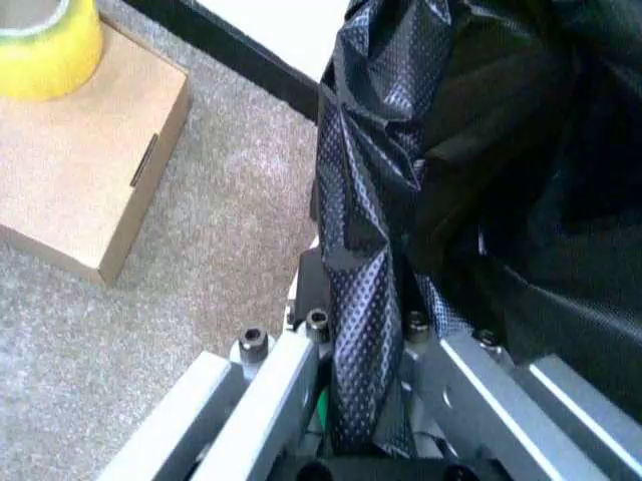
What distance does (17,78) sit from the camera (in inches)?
10.55

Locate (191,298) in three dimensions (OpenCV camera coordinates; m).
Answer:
(-0.142, 0.046, 0.357)

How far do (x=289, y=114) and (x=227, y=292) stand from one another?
207 millimetres

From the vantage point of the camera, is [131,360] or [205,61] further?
[205,61]

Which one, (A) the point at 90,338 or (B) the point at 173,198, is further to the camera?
(B) the point at 173,198

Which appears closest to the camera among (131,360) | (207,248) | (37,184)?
(37,184)

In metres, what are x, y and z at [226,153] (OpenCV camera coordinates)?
(-0.118, -0.085, 0.410)

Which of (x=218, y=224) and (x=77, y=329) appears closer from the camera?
(x=77, y=329)

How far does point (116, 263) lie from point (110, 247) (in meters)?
0.03

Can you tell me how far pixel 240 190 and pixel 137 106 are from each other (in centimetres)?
13.0

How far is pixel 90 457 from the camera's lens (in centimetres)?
29.2

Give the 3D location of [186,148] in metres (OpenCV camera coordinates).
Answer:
(-0.162, -0.086, 0.392)

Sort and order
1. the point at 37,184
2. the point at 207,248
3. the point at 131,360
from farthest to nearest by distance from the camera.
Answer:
the point at 207,248
the point at 131,360
the point at 37,184

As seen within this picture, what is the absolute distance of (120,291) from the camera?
1.086 feet

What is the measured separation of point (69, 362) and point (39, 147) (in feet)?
0.49

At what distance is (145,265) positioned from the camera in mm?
346

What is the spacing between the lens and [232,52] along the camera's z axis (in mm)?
420

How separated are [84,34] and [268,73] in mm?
205

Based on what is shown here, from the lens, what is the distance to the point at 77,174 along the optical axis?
0.940 feet

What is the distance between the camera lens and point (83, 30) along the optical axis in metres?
0.29

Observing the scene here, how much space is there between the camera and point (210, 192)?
39.2cm

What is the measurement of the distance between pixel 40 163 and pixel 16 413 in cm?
16.3

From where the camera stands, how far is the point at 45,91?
0.28 m
